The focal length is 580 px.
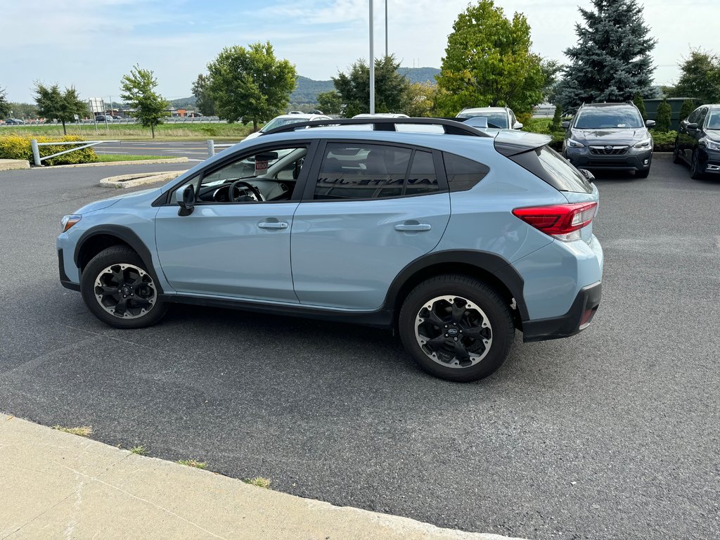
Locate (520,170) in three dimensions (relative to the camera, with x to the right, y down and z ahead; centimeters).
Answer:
(103, -64, 372)

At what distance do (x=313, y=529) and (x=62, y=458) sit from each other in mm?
1425

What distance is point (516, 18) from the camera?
27391 millimetres

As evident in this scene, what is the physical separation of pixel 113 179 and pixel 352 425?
508 inches

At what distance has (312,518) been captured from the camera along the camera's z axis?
2.53 metres

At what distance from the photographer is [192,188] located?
14.5 ft

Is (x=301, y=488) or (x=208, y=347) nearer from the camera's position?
(x=301, y=488)

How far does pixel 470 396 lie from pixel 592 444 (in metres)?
0.81

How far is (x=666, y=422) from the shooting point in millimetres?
3400

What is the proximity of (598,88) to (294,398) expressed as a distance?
2567cm

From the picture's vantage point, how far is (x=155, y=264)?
465cm

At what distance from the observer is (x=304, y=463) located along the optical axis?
3033mm

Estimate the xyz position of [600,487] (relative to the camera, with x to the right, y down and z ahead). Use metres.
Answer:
(1.17, 1.06, 2.82)

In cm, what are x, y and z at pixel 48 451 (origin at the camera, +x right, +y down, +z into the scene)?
(-163, 95, 304)

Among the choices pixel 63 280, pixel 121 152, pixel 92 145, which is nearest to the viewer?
pixel 63 280

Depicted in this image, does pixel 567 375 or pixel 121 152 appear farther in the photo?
pixel 121 152

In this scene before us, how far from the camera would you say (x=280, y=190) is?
475 cm

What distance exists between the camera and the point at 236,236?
4.32 m

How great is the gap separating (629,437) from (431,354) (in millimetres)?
1290

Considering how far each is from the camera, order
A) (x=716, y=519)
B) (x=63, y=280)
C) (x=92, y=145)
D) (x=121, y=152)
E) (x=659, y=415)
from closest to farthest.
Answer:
(x=716, y=519), (x=659, y=415), (x=63, y=280), (x=92, y=145), (x=121, y=152)

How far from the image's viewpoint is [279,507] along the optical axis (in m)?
2.60

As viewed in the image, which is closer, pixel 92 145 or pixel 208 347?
pixel 208 347

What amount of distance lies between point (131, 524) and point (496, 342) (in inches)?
92.0
